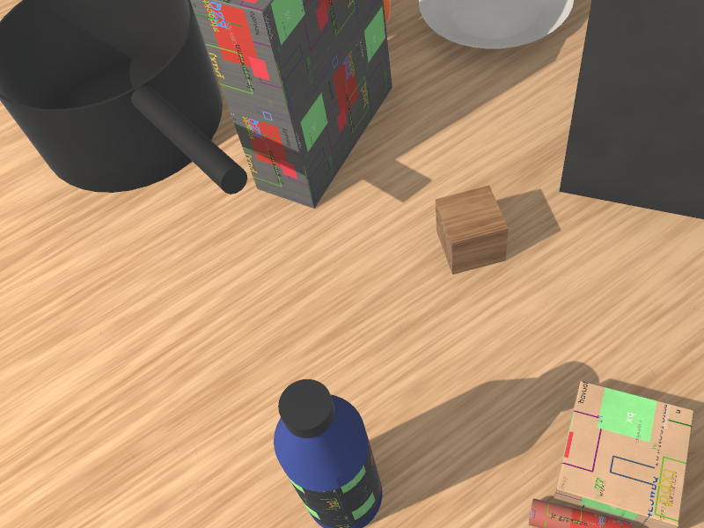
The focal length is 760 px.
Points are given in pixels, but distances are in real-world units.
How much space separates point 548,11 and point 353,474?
0.564m

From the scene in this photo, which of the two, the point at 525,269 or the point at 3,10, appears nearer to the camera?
the point at 525,269

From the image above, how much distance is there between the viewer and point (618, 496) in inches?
20.09

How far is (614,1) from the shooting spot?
20.03 inches

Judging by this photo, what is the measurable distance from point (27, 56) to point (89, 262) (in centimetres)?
23.5

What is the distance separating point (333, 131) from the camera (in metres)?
0.689

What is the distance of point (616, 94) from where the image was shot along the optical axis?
0.573m

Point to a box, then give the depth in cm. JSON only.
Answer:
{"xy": [626, 457], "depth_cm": 52.4}

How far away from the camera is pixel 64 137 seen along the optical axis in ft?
2.243

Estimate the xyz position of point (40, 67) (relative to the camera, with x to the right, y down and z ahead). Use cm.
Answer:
(-32.4, -20.5, 79.2)

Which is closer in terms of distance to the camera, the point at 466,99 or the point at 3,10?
the point at 466,99

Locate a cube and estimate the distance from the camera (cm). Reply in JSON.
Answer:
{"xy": [471, 230], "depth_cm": 61.7}

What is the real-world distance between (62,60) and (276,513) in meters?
0.538

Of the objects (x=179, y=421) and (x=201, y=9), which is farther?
(x=179, y=421)

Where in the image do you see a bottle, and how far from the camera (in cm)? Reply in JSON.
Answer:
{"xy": [327, 456], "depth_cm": 43.7}

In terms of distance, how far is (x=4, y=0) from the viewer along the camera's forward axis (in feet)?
3.112

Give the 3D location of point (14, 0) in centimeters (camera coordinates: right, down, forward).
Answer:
(-42.0, -32.8, 94.6)

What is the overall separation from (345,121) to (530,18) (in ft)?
0.842

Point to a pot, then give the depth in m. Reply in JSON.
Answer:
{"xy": [105, 66], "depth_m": 0.850}

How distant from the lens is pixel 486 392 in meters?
0.589

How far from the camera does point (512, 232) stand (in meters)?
0.667
